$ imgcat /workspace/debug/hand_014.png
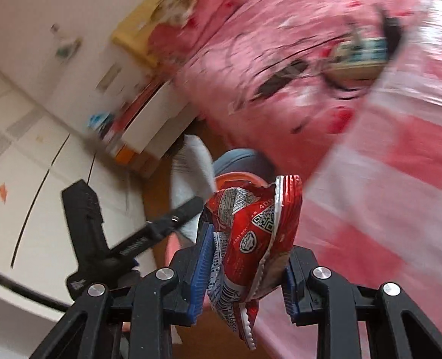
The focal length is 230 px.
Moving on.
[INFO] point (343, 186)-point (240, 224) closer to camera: point (240, 224)
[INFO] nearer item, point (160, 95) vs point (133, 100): point (160, 95)
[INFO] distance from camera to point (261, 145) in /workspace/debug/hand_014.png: 49 centimetres
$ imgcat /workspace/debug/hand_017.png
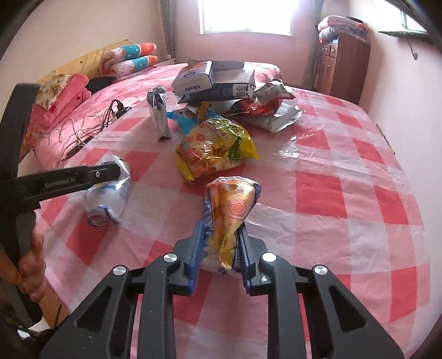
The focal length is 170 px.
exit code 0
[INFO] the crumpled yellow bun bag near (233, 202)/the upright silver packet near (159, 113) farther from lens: the upright silver packet
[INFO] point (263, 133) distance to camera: 23 centimetres
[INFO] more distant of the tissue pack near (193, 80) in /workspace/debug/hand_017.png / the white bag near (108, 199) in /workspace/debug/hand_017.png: the tissue pack
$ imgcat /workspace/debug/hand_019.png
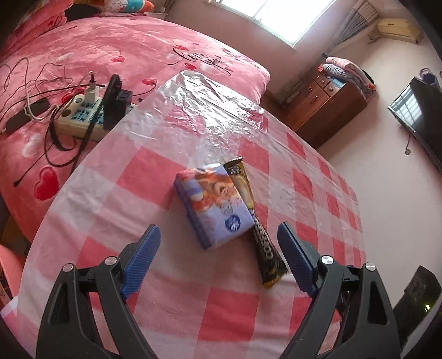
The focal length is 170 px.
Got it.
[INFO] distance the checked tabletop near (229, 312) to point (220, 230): 8 centimetres
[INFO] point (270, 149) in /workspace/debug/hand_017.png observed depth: 21 centimetres
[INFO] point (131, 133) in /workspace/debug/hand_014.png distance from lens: 150 centimetres
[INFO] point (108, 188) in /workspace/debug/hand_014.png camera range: 158 centimetres
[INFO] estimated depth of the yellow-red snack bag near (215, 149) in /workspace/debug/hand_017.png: 17 centimetres
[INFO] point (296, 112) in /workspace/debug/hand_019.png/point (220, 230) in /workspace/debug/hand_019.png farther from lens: point (296, 112) in /workspace/debug/hand_019.png
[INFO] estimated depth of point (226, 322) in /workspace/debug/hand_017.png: 9 centimetres
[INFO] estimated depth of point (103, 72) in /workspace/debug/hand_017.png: 138 centimetres
